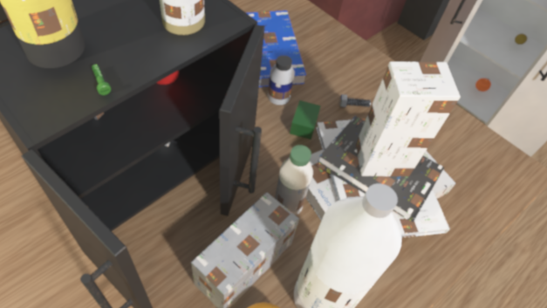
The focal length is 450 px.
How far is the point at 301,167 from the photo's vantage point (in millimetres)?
665

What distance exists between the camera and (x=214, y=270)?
0.604 meters

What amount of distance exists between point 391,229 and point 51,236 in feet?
1.776

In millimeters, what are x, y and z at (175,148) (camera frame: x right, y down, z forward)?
(-182, -10, 816)

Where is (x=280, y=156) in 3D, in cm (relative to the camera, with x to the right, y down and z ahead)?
(1.2, 0.5, 83.9)

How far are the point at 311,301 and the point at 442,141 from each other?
454 millimetres

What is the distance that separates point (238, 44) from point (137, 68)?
0.184 m

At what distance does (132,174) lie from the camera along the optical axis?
30.51 inches

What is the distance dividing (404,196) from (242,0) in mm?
649

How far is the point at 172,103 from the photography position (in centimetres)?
70.5

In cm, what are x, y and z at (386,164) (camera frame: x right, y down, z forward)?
(17.5, 1.6, 71.7)

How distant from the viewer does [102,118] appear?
2.214 ft

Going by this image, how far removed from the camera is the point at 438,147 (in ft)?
2.913

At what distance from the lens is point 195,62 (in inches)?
30.03

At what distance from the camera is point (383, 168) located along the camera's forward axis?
28.64 inches

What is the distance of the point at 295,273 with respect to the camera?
71.2cm
